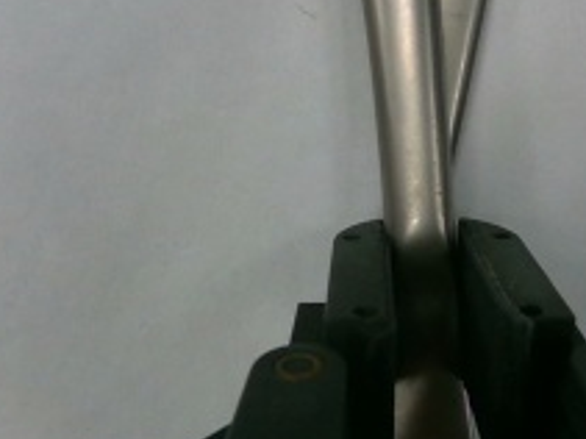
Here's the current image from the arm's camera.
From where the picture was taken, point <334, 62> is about 107 millimetres away.
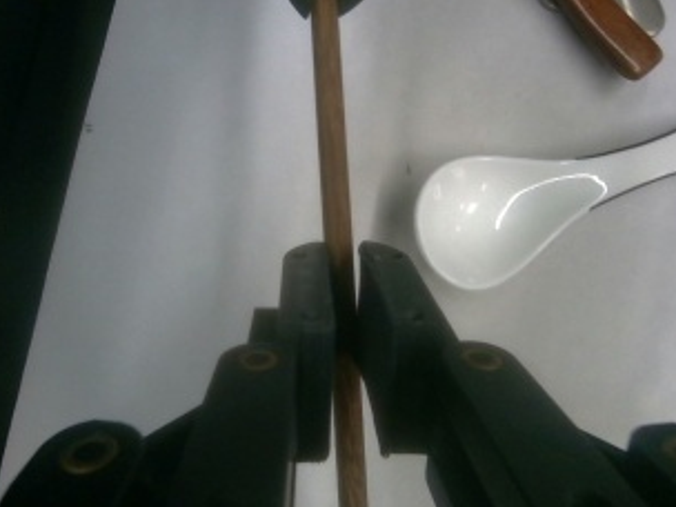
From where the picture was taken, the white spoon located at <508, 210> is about 165 millimetres away.
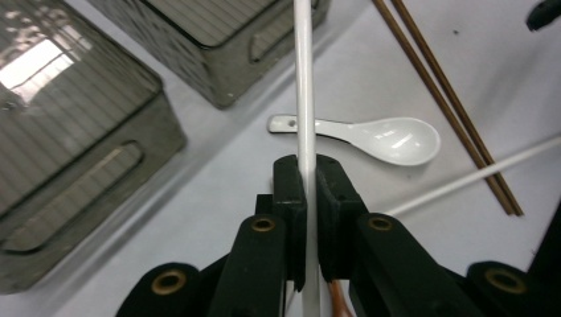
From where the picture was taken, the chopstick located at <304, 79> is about 98 millimetres away.
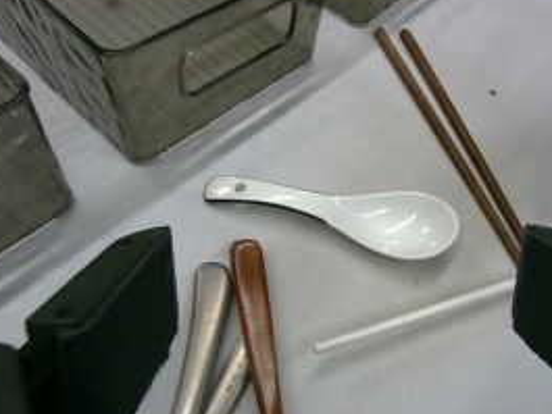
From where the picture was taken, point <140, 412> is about 190 millimetres away.
